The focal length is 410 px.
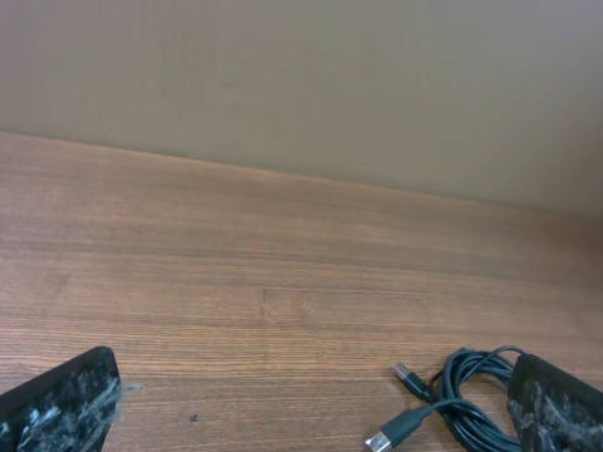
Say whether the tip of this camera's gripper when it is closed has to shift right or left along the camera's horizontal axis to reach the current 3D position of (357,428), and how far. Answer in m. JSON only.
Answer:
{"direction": "right", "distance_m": 0.035}

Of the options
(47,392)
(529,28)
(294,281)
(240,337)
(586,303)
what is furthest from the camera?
(529,28)

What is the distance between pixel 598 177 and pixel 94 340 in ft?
2.827

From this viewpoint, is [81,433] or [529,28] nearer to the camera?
[81,433]

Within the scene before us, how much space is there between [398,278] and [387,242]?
74 millimetres

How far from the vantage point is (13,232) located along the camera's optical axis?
0.377 m

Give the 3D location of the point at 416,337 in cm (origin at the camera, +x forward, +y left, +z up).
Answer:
(37.3, -10.7, -10.3)

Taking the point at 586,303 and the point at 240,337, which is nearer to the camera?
the point at 240,337

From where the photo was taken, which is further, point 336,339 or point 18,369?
point 336,339

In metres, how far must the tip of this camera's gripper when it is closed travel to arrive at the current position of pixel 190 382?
0.218

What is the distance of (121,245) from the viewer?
396 millimetres

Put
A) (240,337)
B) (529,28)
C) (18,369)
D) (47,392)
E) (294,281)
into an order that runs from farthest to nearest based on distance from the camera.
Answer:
1. (529,28)
2. (294,281)
3. (240,337)
4. (18,369)
5. (47,392)

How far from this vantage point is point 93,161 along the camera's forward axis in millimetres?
527

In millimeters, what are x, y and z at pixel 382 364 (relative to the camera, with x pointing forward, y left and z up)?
(336, -68, -116)

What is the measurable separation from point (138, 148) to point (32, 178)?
15.9 centimetres

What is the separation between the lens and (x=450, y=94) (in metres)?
0.621

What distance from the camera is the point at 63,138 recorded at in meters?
0.571

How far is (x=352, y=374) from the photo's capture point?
320mm

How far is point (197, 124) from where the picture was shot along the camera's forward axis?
590 mm

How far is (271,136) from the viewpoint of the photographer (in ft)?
2.018

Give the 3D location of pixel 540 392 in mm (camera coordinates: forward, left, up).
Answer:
(81, -49, -34)

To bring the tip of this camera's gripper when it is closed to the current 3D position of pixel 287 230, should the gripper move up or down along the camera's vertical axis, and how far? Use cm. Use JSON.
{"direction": "up", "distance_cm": 2.9}

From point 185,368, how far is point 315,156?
422 millimetres

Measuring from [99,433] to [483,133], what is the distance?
0.699 metres

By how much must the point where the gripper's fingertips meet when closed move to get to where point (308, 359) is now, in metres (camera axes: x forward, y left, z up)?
(0.228, -0.002, -0.072)

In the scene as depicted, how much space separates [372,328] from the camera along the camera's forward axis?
371mm

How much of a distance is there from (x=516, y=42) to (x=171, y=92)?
1.671 feet
